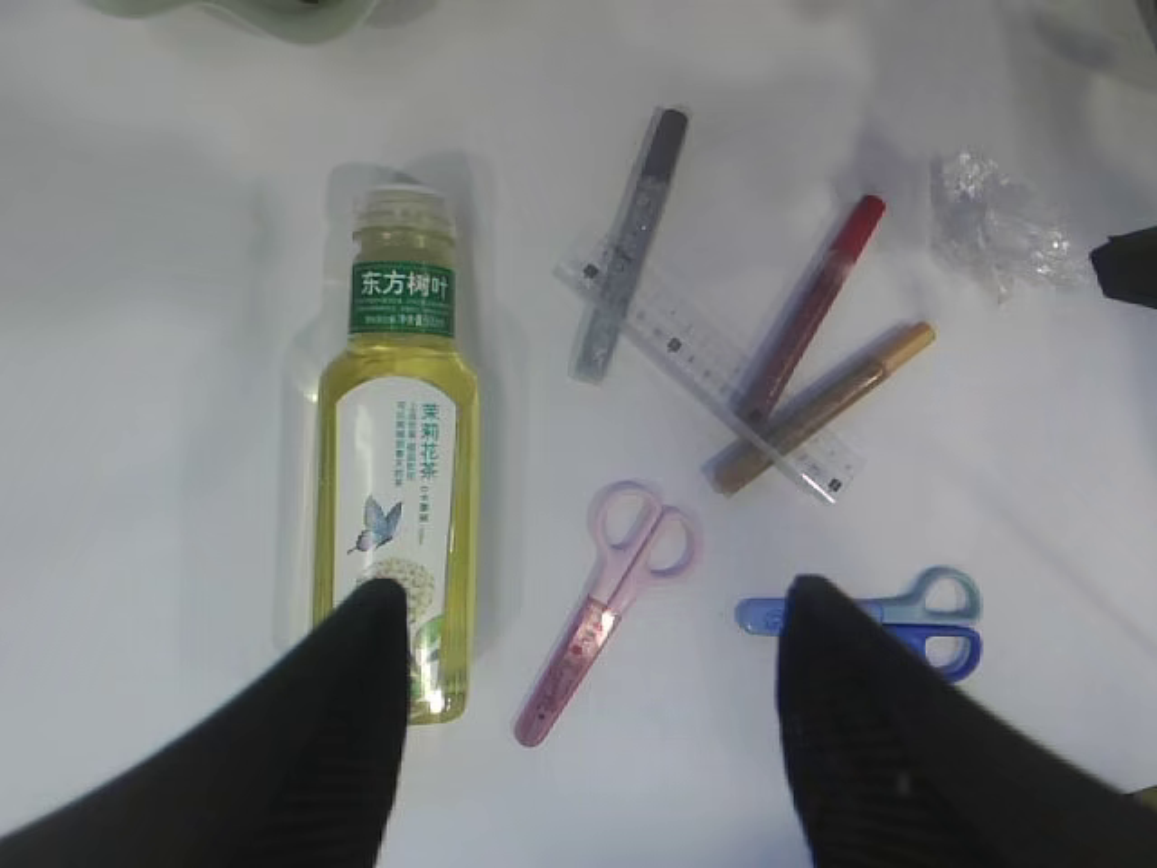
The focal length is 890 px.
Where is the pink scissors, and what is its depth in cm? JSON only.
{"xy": [624, 570], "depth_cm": 40.3}
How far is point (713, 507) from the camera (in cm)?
41.3
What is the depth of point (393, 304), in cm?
33.7
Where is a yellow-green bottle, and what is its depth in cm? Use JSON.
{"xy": [400, 393], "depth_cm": 32.6}
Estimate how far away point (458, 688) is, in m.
0.34
